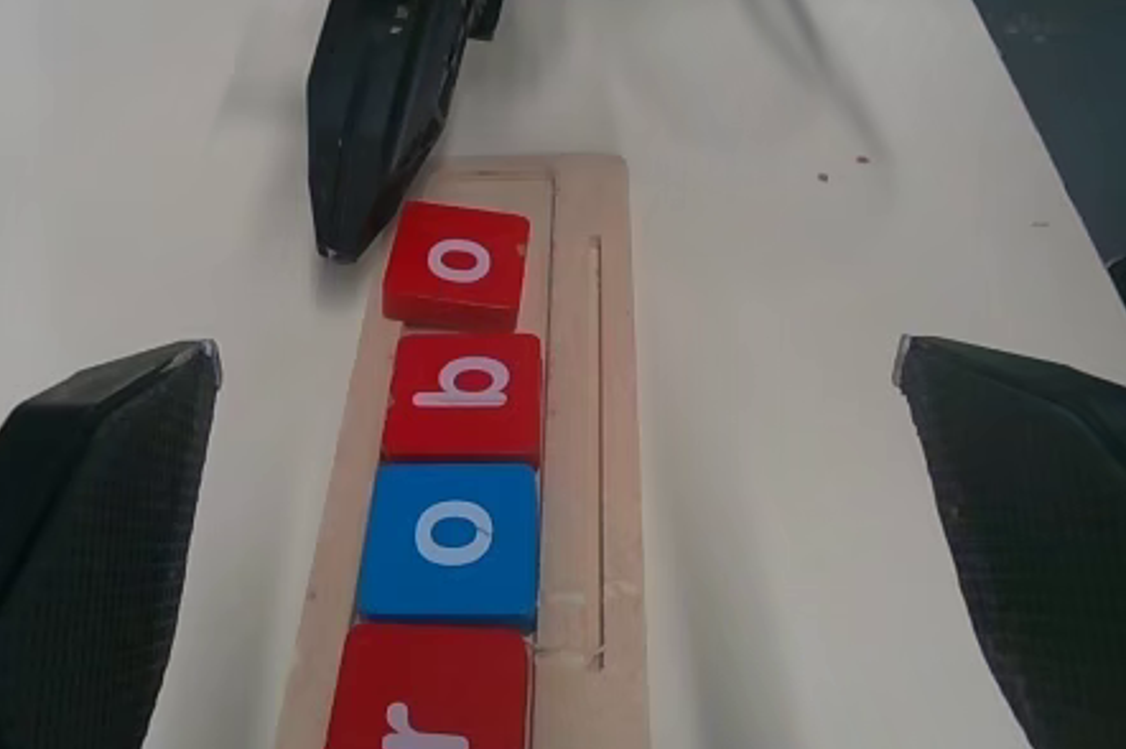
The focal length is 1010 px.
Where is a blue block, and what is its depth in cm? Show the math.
Pixel: (454, 531)
Opposite edges: (364, 540), (535, 547)
Apparent size = √((535 - 364)² + (547 - 540)²) = 171 px
Actual size ≈ 3.1 cm
Depth = focal length · actual size / apparent size = 1010 · 3.1 / 171 = 18.3 cm
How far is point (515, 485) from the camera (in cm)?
18.7
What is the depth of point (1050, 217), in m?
0.24
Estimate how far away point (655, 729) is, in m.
0.16
